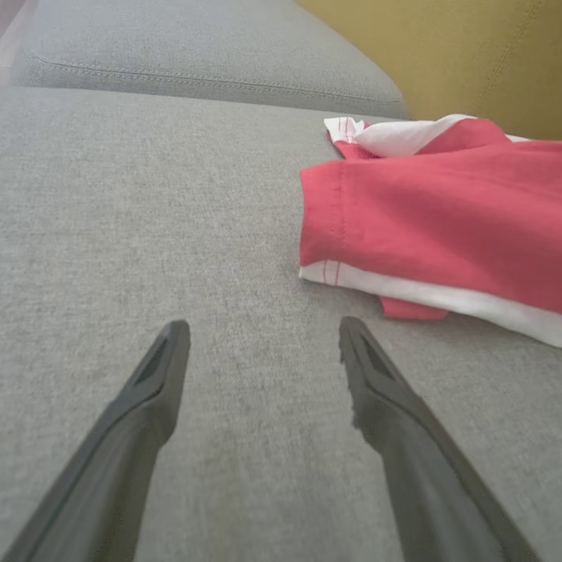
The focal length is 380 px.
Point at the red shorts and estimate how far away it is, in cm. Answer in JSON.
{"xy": [528, 226], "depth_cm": 14.4}
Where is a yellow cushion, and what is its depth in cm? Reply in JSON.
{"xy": [496, 54], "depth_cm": 50.1}
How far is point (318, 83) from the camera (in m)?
0.510
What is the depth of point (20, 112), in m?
0.231
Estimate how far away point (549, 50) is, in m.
0.482
